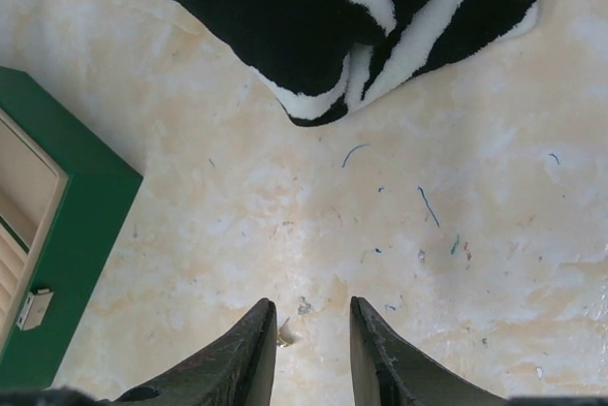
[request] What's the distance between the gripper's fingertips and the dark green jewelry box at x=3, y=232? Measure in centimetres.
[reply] 29.5 cm
